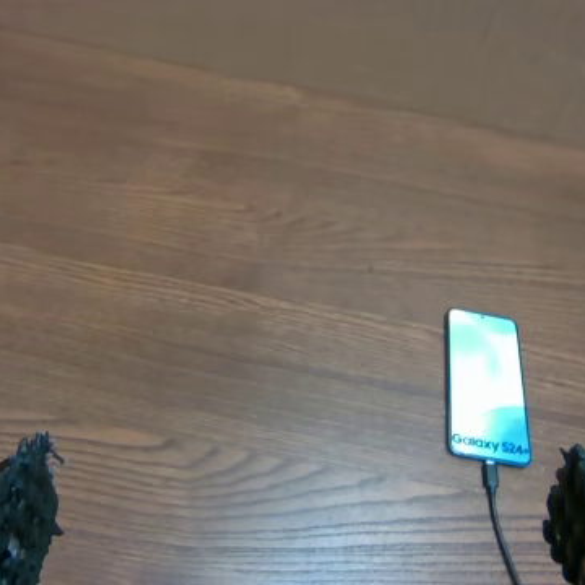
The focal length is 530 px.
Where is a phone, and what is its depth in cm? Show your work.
Pixel: (488, 413)
Edges: (449, 387), (524, 387)
Size in the image = 524 - 449 = 75 px
Real size ~ 7.5 cm
Distance from the camera = focal length * real size / size in the image = 530 * 7.5 / 75 = 53.0 cm
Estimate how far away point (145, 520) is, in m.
0.401
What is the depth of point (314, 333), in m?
0.520
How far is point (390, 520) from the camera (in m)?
0.427
